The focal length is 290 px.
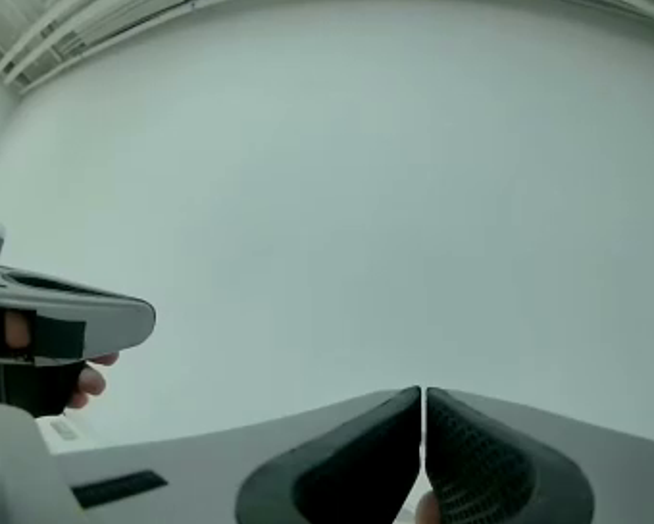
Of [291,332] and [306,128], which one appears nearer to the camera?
[291,332]

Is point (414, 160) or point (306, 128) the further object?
point (306, 128)

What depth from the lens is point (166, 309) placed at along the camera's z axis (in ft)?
2.65

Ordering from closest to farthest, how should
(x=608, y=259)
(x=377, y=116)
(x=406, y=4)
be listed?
(x=608, y=259), (x=377, y=116), (x=406, y=4)

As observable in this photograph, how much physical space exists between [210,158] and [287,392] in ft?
2.39

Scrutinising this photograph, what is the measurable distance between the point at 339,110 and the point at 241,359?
0.72 m

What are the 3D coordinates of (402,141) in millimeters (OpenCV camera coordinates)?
(188, -323, 719)

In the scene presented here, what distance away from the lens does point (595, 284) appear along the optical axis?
453 millimetres

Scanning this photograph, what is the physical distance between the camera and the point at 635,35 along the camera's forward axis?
56.5 centimetres

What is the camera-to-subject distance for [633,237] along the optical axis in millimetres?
437

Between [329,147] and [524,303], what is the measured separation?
2.100 ft

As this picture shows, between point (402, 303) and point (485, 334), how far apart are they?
7.32 inches

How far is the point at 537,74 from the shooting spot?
655 mm

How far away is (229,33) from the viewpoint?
1.21m

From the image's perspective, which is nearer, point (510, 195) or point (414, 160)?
point (510, 195)

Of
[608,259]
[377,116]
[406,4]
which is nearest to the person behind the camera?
[608,259]

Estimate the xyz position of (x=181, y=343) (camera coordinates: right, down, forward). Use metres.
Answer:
(-0.383, 0.207, 0.759)

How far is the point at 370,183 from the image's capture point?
70.9 centimetres

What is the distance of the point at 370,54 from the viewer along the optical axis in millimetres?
875

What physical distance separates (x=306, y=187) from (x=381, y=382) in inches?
19.98

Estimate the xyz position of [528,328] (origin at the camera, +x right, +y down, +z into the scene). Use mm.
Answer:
(401, 144, 487)

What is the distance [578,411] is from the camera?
40.0 centimetres

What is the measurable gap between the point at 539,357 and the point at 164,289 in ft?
3.14
